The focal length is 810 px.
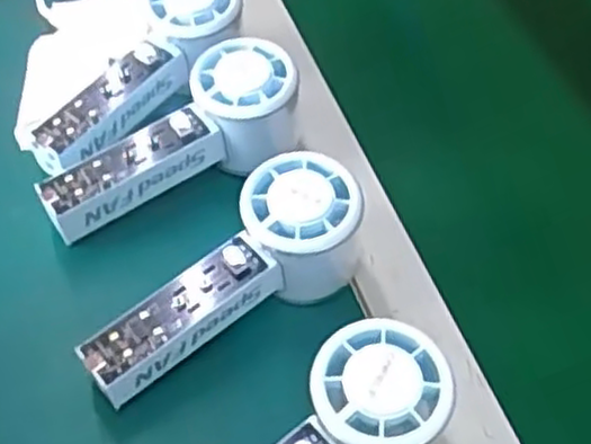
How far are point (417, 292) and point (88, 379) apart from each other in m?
0.17

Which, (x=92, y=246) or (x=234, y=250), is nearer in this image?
(x=234, y=250)

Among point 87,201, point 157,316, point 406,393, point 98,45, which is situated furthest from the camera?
point 98,45

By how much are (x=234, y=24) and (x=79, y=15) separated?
12.5cm

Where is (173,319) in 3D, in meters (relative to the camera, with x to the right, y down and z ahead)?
(-0.056, 0.045, 0.375)

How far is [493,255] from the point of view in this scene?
1.25 m

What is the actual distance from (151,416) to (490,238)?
0.87m

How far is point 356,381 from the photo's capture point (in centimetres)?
33.2

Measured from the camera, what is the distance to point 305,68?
511 millimetres

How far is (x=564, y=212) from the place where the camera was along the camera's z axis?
1183mm

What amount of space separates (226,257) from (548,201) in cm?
85.5

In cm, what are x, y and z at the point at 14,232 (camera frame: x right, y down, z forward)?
(-15.6, 0.6, 45.2)

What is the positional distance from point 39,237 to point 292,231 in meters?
0.16

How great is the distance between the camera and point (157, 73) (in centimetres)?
47.3

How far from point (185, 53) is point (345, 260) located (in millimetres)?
155

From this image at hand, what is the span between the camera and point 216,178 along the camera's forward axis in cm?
47.2

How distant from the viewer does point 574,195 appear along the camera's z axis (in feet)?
3.77

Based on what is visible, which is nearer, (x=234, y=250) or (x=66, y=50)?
(x=234, y=250)

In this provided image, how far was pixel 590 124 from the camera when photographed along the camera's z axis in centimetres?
106.4

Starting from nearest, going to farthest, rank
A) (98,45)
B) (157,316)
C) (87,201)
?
(157,316) < (87,201) < (98,45)

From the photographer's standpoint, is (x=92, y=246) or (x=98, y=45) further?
(x=98, y=45)

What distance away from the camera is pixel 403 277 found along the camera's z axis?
433 mm

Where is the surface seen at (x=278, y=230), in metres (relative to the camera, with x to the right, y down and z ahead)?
(-0.008, 0.004, 0.383)
